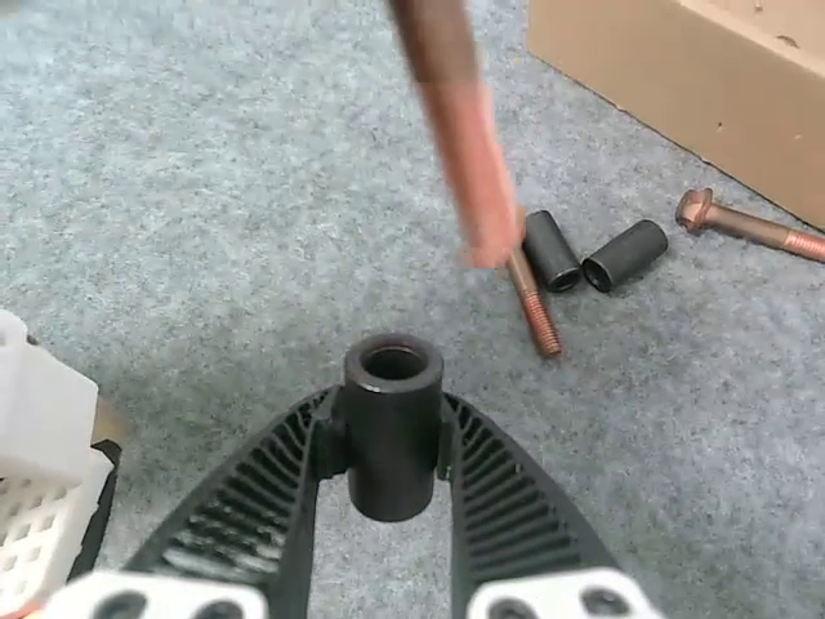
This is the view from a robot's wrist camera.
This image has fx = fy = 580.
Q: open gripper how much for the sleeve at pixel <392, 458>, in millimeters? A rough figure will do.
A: 25 millimeters
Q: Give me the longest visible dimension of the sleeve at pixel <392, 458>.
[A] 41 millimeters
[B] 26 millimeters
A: A
